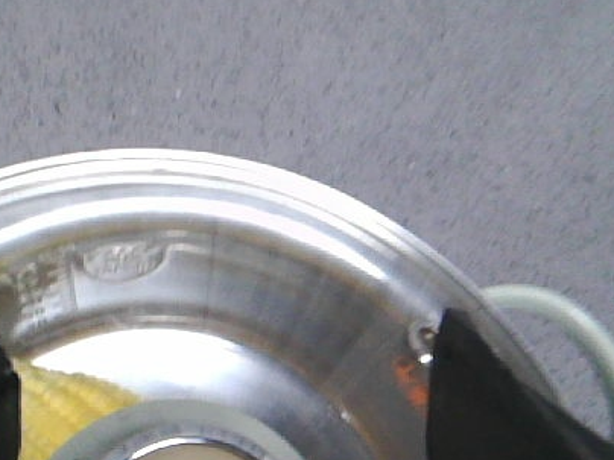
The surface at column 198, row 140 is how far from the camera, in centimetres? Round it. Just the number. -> 40
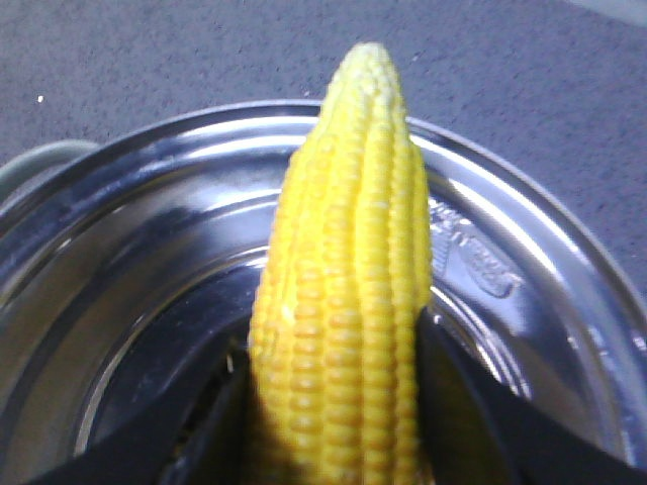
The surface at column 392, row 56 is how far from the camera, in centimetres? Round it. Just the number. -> 42
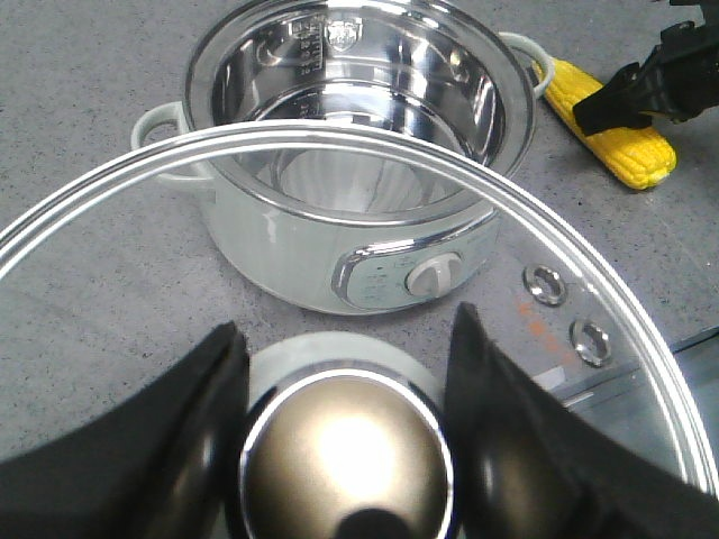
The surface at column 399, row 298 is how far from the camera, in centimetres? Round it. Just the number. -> 37
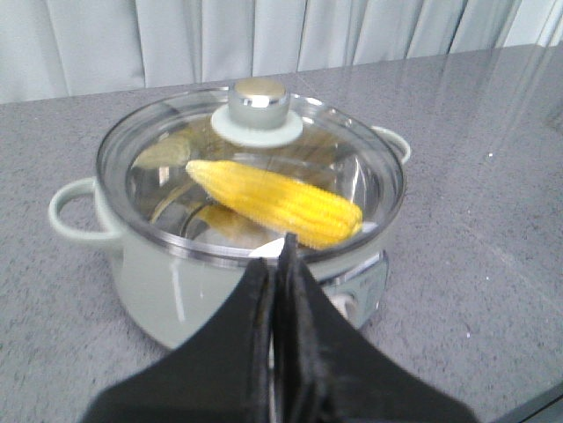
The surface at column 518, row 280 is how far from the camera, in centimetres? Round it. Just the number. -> 45
